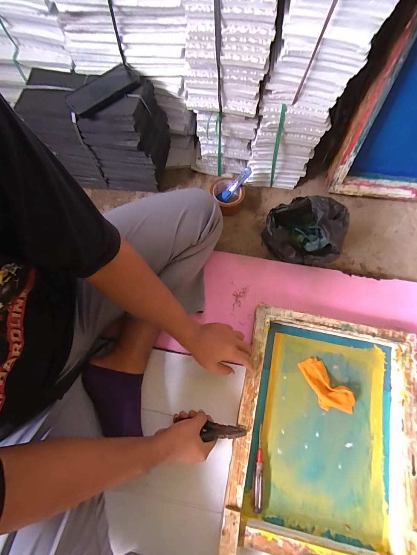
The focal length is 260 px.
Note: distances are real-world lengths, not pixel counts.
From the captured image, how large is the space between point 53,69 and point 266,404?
907 mm

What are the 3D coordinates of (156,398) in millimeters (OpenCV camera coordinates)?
(-119, 277, 590)

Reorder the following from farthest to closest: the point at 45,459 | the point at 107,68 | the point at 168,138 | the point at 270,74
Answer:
1. the point at 168,138
2. the point at 107,68
3. the point at 270,74
4. the point at 45,459

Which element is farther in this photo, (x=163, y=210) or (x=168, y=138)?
(x=168, y=138)

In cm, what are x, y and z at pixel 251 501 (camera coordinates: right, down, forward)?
(8.7, 45.8, 52.5)

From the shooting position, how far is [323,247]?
63.6 centimetres

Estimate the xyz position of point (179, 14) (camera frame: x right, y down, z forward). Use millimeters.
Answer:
(-55, -506, 493)

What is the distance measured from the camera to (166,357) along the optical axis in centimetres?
62.3

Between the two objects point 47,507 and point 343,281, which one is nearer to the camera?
point 47,507

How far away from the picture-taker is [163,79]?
0.60 meters

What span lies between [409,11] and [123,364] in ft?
2.83

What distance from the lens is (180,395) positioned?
594 mm

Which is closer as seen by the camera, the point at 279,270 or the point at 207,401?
the point at 207,401

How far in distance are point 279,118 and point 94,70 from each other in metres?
0.44

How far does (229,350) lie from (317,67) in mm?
570

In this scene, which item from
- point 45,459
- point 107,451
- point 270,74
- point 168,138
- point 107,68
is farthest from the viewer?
point 168,138

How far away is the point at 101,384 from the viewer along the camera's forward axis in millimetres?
536

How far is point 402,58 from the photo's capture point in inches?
19.43

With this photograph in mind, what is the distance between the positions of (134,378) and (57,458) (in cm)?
19.7

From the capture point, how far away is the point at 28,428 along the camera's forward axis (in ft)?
1.40

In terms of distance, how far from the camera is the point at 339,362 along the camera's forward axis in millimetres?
601

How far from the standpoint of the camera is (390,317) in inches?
24.80

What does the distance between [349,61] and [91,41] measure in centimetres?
52.3
